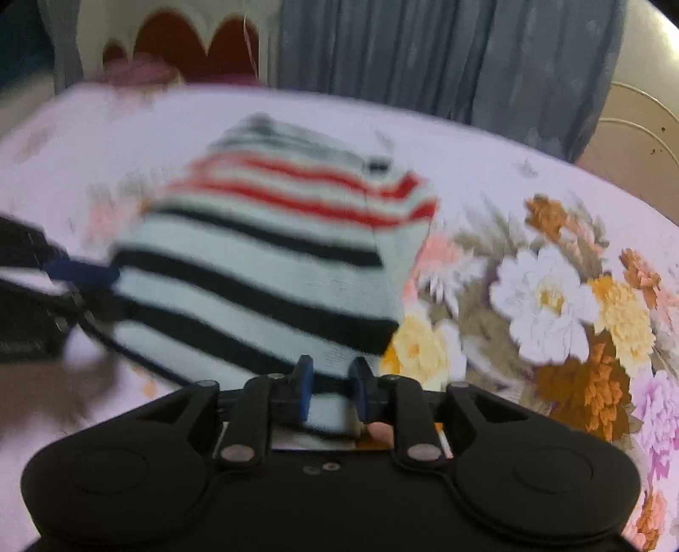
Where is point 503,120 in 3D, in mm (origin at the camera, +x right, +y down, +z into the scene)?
(767, -769, 1133)

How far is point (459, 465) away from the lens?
0.167ft

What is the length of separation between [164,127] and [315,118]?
236 millimetres

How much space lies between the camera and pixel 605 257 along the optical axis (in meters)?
0.283

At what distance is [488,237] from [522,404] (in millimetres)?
171

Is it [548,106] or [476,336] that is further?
[548,106]

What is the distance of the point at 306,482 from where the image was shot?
0.162ft

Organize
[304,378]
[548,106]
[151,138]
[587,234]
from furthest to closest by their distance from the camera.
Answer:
[548,106]
[151,138]
[587,234]
[304,378]

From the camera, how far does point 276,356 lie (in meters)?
0.179

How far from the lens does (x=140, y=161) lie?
1.040 ft

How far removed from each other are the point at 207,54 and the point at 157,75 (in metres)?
0.338

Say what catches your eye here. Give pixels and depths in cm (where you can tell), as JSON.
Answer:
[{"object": "pale lilac bedsheet", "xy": [488, 140], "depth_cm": 45.6}, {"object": "folded striped sweater", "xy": [272, 272]}]

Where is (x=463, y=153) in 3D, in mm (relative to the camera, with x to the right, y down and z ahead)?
(188, -200, 403)

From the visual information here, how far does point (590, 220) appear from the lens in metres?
0.334

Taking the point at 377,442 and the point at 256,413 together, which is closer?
the point at 256,413

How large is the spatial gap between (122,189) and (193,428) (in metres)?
0.328

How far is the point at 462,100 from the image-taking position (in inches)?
46.22

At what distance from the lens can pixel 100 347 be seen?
16.5cm
